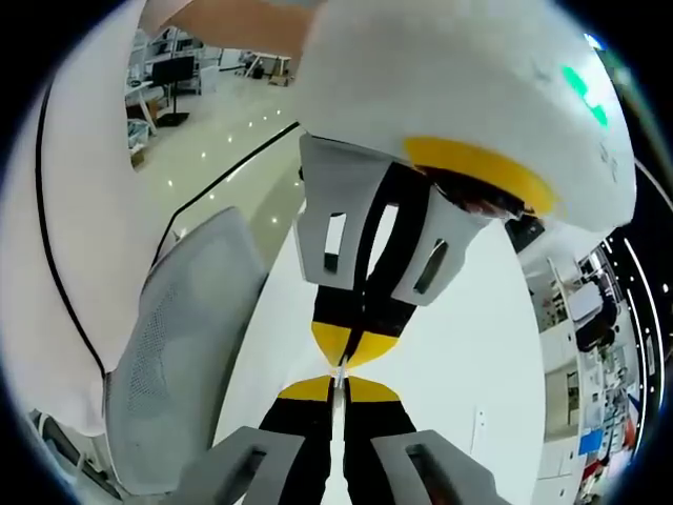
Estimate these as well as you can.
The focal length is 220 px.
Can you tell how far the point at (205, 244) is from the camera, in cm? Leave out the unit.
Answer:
28.2
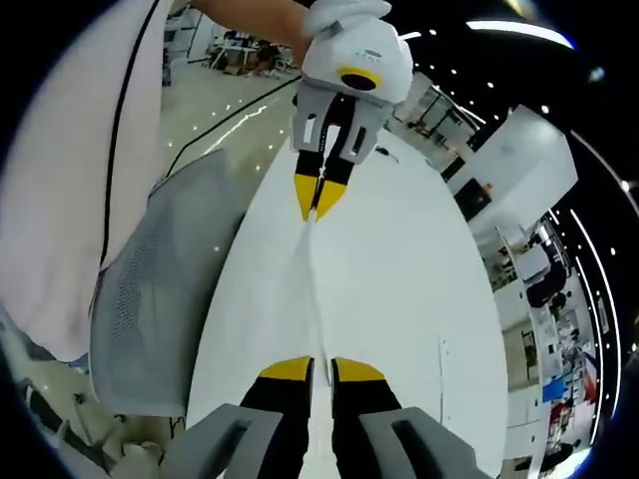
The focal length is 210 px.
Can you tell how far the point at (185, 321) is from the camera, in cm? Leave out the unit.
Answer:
27.8
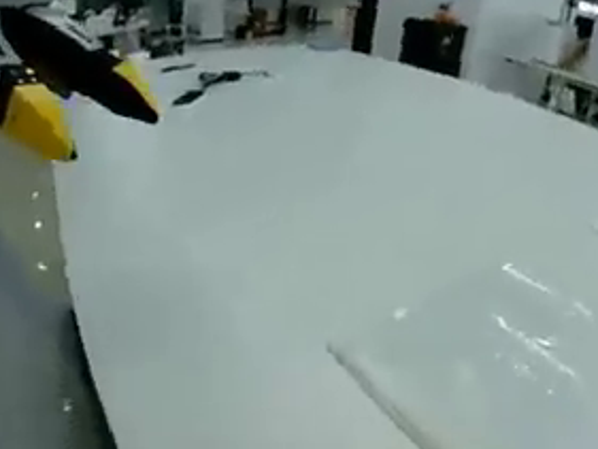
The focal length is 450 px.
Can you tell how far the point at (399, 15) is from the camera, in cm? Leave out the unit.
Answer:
321.1
